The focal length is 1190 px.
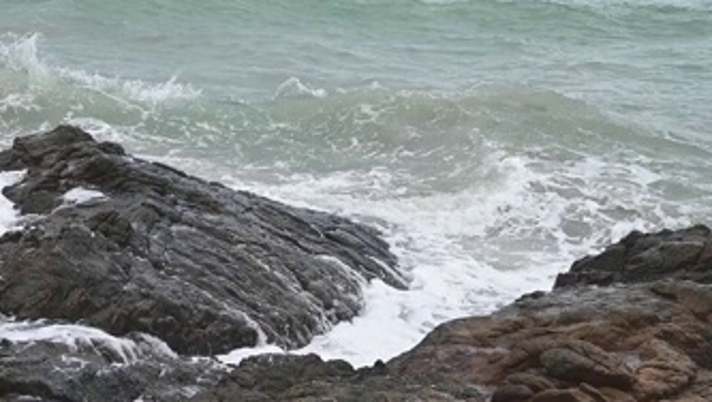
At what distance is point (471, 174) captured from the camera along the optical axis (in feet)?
51.5

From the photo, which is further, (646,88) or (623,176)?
(646,88)

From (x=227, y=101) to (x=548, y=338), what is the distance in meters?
10.5

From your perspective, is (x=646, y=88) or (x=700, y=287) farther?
(x=646, y=88)

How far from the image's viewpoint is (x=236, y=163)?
15.7 metres

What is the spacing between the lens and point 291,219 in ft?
39.3

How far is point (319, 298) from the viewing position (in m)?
10.6

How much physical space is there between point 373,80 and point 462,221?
22.2 feet

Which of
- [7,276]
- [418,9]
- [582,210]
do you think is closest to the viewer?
[7,276]

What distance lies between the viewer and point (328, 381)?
760 cm

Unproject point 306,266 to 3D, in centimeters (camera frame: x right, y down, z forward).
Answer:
(-45, 60, 1096)

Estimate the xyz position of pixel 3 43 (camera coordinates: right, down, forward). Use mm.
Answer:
(-5963, -2658, 20004)

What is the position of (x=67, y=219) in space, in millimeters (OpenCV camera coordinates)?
(-2537, 158, 10370)

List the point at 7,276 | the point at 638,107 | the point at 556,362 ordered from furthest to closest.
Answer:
1. the point at 638,107
2. the point at 7,276
3. the point at 556,362

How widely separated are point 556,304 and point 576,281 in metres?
1.81

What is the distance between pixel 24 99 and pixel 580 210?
324 inches

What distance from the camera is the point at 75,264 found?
9.69 metres

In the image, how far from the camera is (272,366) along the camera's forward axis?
7.91 metres

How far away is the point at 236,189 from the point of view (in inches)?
531

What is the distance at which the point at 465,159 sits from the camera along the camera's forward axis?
16306 mm

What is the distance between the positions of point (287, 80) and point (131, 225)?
31.3 ft

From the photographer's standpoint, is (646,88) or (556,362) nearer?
(556,362)

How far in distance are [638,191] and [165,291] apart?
7751mm
